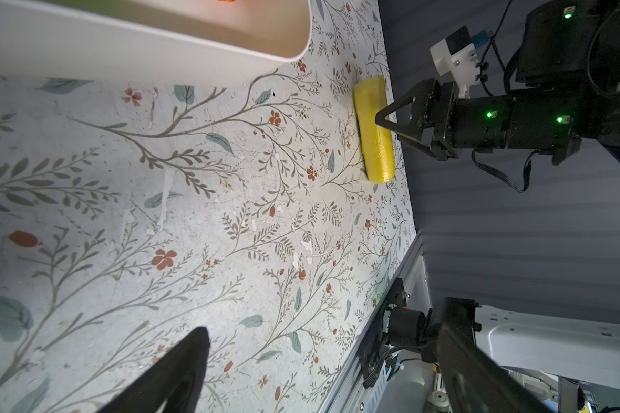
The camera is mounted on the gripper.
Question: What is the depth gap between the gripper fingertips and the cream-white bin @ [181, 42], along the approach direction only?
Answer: 6.4 centimeters

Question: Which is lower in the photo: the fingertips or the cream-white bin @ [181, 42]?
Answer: the fingertips

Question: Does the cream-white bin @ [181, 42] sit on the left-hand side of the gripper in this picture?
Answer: yes

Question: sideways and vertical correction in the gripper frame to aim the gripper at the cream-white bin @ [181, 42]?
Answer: left 6.4 centimeters / up 10.3 centimeters

